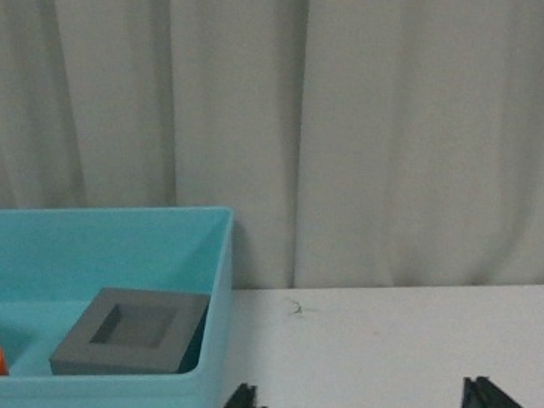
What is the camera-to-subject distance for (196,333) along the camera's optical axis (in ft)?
1.374

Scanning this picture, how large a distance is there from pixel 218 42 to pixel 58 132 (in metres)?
0.170

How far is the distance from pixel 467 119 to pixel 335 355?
24.1 cm

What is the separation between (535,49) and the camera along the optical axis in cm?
50.6

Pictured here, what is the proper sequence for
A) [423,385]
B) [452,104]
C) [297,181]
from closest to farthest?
[423,385], [452,104], [297,181]

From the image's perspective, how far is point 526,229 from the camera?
1.900 feet

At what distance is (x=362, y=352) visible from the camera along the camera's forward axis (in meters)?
0.516

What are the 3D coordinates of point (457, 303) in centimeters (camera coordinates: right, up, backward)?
(18.7, -10.0, -58.3)

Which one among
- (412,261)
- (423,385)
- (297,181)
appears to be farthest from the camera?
(412,261)

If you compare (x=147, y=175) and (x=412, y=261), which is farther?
(x=412, y=261)

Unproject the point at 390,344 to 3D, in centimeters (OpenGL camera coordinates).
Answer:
(10.8, -12.8, -52.4)

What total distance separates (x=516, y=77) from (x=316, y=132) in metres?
0.180

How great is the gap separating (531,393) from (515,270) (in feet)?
0.558

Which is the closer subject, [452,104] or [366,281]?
[452,104]

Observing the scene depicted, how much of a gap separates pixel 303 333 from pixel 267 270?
8.9cm

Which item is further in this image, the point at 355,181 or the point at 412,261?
the point at 412,261

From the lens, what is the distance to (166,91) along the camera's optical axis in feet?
1.713

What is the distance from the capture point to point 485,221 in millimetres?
582

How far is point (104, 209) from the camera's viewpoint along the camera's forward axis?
554 millimetres

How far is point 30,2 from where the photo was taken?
488 mm

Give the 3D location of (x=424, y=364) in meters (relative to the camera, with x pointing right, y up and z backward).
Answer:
(0.133, -0.140, -0.501)

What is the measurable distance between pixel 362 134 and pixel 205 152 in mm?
140

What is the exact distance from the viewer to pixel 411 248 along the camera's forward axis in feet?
1.955
